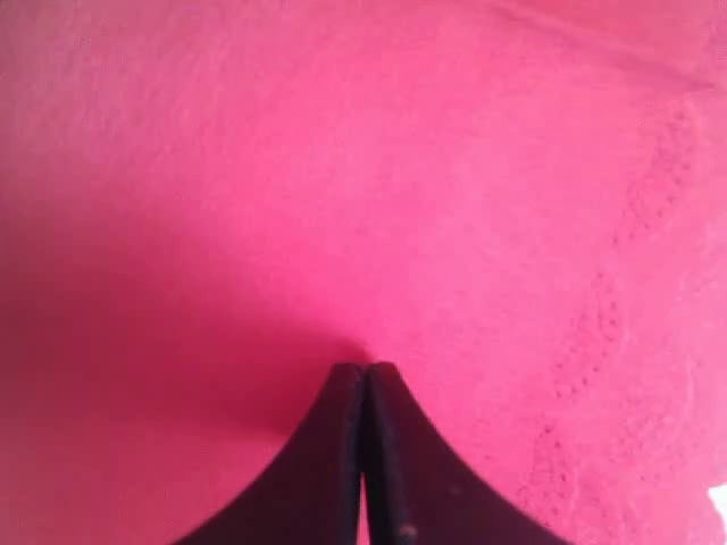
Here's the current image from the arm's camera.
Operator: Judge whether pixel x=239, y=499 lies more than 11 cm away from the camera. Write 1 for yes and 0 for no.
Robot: 0
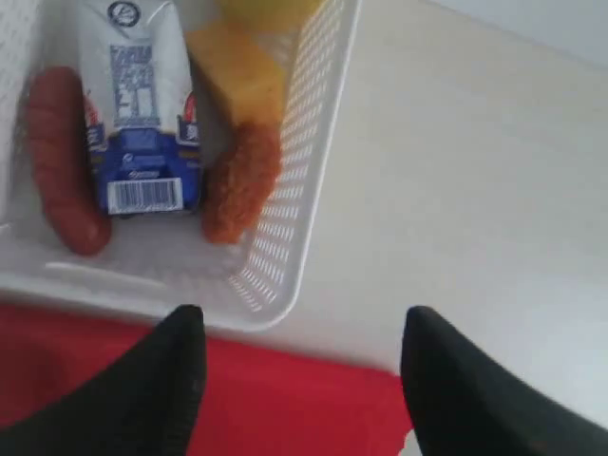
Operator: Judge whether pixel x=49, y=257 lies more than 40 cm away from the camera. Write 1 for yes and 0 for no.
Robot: 0
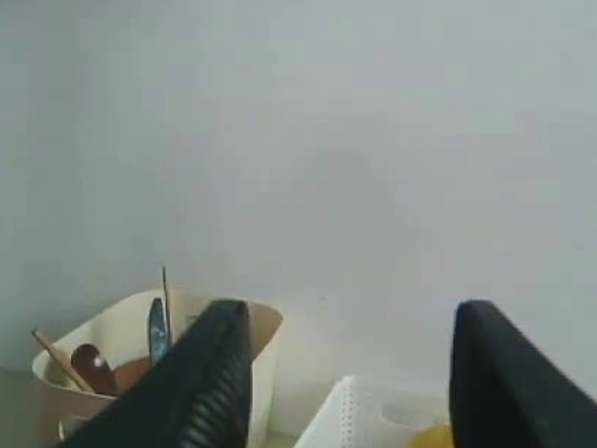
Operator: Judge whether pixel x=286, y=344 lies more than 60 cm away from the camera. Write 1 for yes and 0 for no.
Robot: 1
